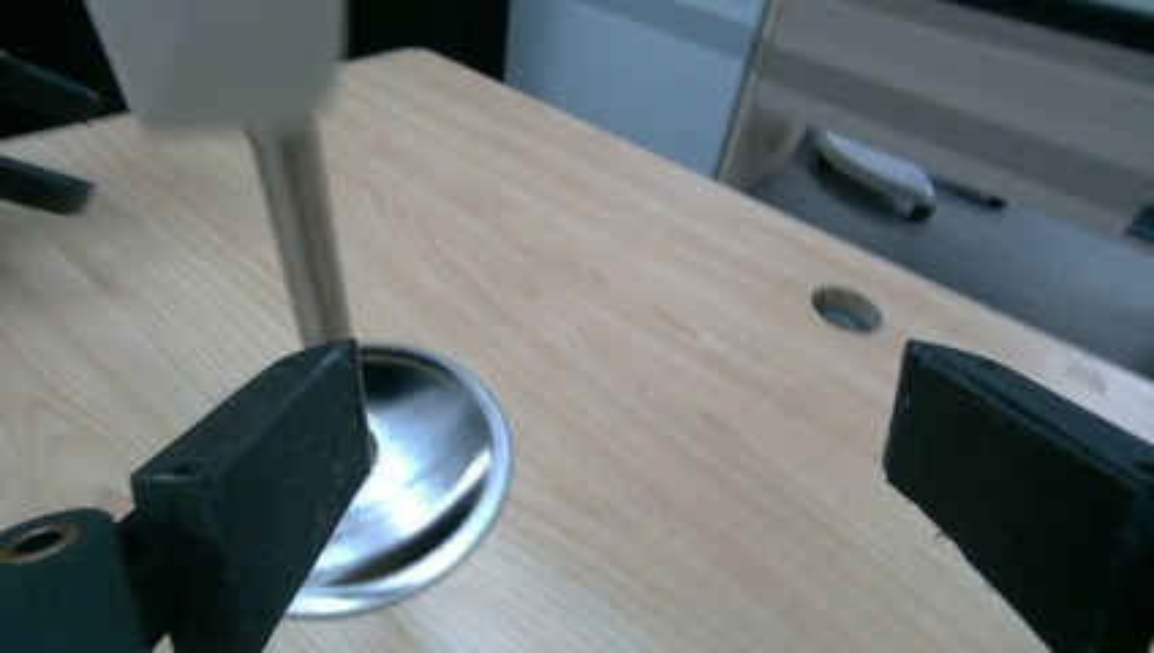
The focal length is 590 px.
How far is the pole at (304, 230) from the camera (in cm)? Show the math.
Real size ≈ 1.8 cm
Opposite edges: (275, 238), (333, 224)
Apparent size = √((333 - 275)² + (238 - 224)²) = 60 px
Distance from the camera = focal length · real size / apparent size = 590 · 1.8 / 60 = 17.7 cm
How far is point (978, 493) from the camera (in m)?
0.07
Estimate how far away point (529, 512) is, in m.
0.27
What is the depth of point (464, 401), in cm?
30.7
